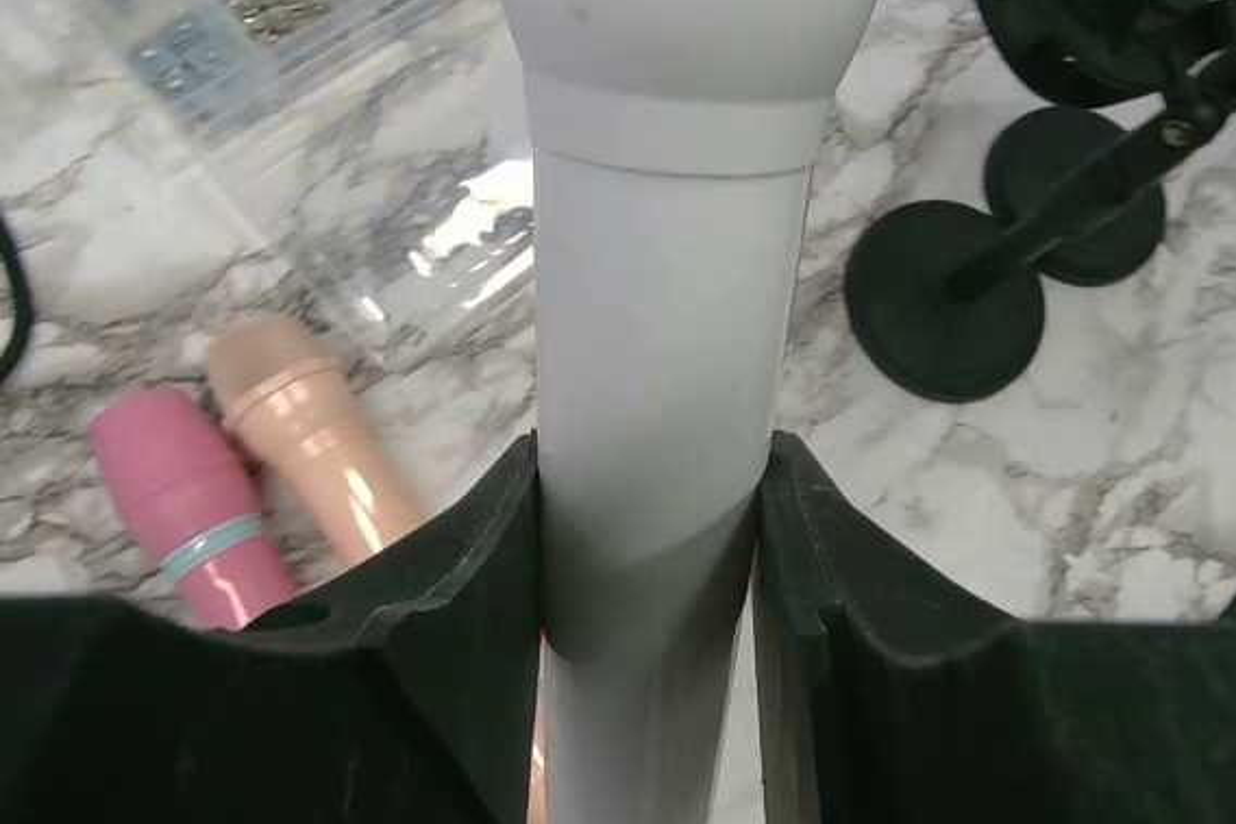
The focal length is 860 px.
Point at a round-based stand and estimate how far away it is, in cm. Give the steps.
Position in the image: (954, 351)
Edges: (881, 217), (1005, 388)
Size in the image = √((1005 - 881)² + (388 - 217)²) = 211 px
Real size ≈ 10.7 cm
Depth = focal length × real size / size in the image = 860 × 10.7 / 211 = 43.6 cm
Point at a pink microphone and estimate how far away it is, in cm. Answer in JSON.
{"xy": [177, 479], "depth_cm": 31.1}
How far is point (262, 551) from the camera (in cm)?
32.0
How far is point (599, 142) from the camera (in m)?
0.088
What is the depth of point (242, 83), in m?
0.392
